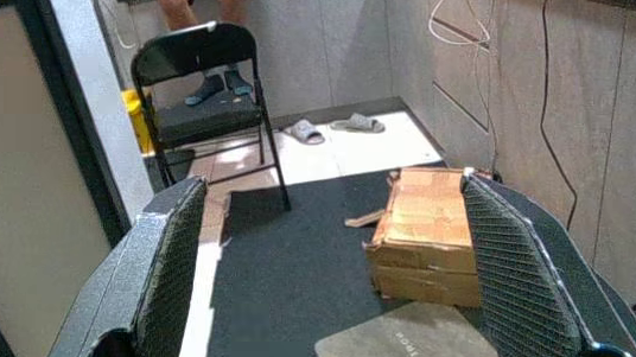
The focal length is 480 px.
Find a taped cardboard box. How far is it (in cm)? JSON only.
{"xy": [424, 242], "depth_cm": 108.7}
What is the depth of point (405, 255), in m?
1.10
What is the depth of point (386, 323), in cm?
111.4
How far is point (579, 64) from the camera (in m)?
0.84
